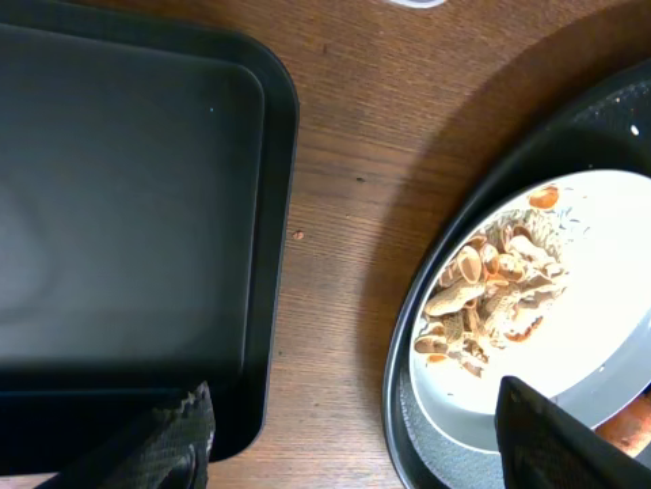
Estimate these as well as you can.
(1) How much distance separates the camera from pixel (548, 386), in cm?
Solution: Estimated at 28.5 cm.
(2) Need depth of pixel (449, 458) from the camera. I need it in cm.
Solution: 29.6 cm, roughly.
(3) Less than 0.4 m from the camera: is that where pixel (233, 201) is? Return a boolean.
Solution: true
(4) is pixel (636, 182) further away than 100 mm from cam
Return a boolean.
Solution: true
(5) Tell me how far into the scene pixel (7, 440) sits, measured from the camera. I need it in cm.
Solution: About 20.0 cm.
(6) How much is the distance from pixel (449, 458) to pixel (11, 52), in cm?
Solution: It comes to 32.3 cm.
